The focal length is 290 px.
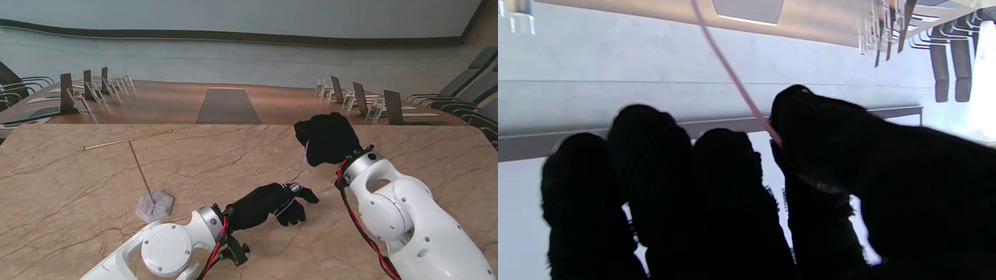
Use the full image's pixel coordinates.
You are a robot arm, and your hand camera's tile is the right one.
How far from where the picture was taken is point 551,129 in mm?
354

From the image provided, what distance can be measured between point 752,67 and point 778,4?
0.411 feet

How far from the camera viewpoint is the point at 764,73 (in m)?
0.520

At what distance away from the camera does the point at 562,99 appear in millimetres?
357

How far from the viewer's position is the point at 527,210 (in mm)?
348

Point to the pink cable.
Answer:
(728, 67)

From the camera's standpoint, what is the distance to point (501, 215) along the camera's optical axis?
0.335 m

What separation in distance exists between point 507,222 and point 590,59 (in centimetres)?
21.0

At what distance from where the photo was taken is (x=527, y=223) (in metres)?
0.349

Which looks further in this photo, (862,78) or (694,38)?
(862,78)

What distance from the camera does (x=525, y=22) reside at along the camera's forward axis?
12.98 inches

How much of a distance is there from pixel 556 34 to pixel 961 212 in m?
0.417

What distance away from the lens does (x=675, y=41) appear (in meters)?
0.424

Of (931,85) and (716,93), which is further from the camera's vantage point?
(931,85)

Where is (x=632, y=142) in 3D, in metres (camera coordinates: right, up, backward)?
(-0.032, -0.001, -0.083)

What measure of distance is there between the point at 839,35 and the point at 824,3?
0.245 feet

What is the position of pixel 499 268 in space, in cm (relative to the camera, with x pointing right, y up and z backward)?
(-28.0, -14.5, -33.9)

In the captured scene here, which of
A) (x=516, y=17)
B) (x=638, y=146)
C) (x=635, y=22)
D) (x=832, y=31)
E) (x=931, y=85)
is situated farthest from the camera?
(x=931, y=85)
